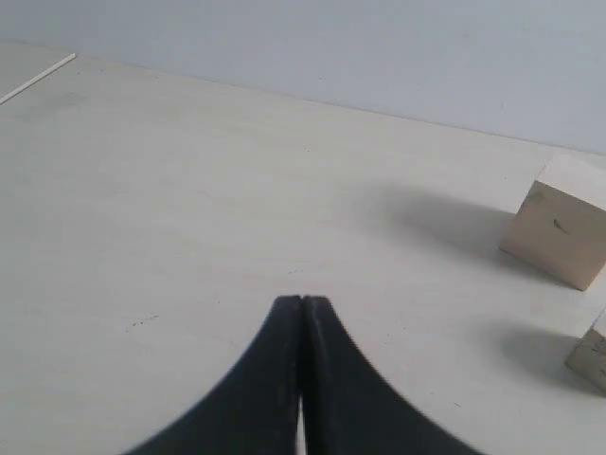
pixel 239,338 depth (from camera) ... 32 cm
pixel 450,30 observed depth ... 59 cm
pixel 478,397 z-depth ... 31 cm
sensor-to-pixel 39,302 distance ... 32 cm
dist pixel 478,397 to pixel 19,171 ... 42 cm
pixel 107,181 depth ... 44 cm
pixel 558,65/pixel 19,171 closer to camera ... Pixel 19,171
